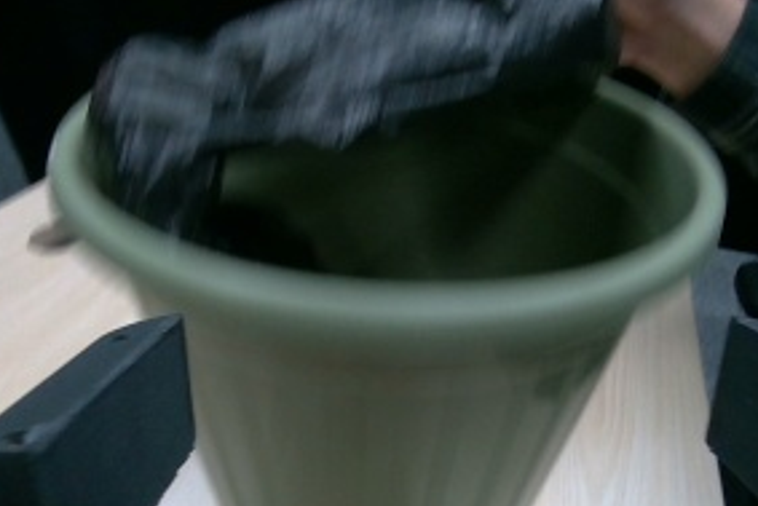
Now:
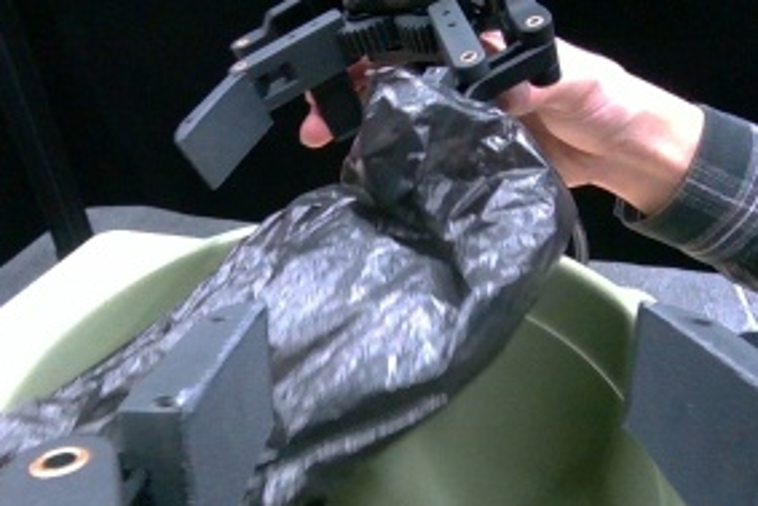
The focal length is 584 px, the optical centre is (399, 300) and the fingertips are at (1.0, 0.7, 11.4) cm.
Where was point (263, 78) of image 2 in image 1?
out of view
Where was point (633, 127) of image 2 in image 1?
out of view
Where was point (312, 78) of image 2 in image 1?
out of view
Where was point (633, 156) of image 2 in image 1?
[678, 29]
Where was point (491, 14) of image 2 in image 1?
out of view
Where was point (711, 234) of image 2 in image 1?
[741, 116]
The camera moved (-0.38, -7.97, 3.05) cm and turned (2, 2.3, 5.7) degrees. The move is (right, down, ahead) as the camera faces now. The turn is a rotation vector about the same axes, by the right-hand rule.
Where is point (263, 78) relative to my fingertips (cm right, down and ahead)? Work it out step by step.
Match in image 1: out of view, so can't triangulate
Depth by eye ≈ 22.1 cm
Right of the camera = (x − centre x) × depth / focal length = (263 − 399) × 22.1 / 584 = -5.1 cm
Down from the camera = (y − centre y) × depth / focal length = (78 − 300) × 22.1 / 584 = -8.4 cm
From the fingertips = (right, down, depth) − fingertips = (-5.1, -8.4, 22.1) − (1.0, 0.7, 11.4) = (-6.1, -9.1, 10.7) cm
Would the fingertips close on that exact spot? no
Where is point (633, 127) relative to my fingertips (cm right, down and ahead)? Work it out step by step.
Match in image 1: out of view, so can't triangulate
Depth by eye ≈ 27.0 cm
Right of the camera = (x − centre x) × depth / focal length = (633 − 399) × 27.0 / 584 = 10.8 cm
Down from the camera = (y − centre y) × depth / focal length = (127 − 300) × 27.0 / 584 = -8.0 cm
From the fingertips = (right, down, depth) − fingertips = (10.8, -8.0, 27.0) − (1.0, 0.7, 11.4) = (9.8, -8.7, 15.6) cm
Would the fingertips close on that exact spot? no
